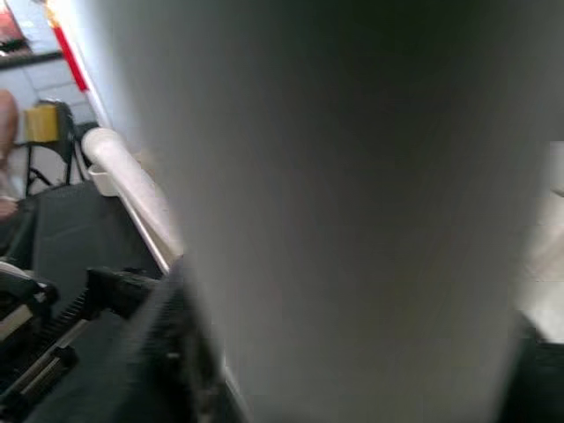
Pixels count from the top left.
### ok so the point at column 68, row 366 and the point at column 395, row 163, which one is further away from the camera in this shot
Reply in plain English.
The point at column 68, row 366 is the more distant one.

### How far is the point at column 312, row 103 located from the point at column 482, row 232? Round it. Reply in plain English.
About 3 centimetres.

### I want to know how far the point at column 482, row 232 is from the camera. Round it. Reply in plain English.
The depth is 5 centimetres.

### Now find how far the point at column 68, row 366 is from the point at column 395, row 163. Round it. Reply in plain English.
It comes to 21 centimetres.

### I'm trying to figure out if the point at column 126, row 245 or the point at column 44, row 352 is closer to the camera. Which? Reply in plain English.
The point at column 44, row 352 is nearer the lens.

